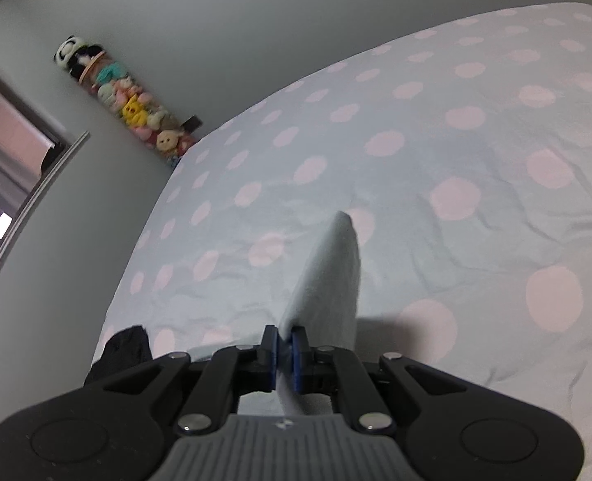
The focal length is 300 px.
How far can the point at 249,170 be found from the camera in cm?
70.2

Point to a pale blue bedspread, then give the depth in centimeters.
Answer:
(475, 156), 37.3 centimeters

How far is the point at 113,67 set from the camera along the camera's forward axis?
1.45 m

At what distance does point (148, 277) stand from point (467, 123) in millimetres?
760

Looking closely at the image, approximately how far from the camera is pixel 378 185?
17.56 inches

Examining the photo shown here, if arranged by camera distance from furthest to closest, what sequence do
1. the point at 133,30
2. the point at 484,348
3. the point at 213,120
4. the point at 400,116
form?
the point at 213,120
the point at 133,30
the point at 400,116
the point at 484,348

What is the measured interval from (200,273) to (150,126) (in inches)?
63.51

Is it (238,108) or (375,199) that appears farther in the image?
(238,108)

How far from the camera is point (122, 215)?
5.347 ft

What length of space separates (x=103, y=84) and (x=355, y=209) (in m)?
1.89

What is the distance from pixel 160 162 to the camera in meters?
1.96

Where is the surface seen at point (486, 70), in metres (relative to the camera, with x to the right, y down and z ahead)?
(0.386, -0.352, 0.464)

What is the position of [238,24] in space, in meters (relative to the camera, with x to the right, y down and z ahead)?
(-0.296, -1.186, 1.349)

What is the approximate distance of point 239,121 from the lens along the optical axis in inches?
38.86

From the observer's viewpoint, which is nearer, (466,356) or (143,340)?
(466,356)

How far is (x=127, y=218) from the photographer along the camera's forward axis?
1.66 metres

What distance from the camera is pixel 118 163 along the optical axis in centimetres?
166.4

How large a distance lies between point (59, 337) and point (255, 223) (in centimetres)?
133.7
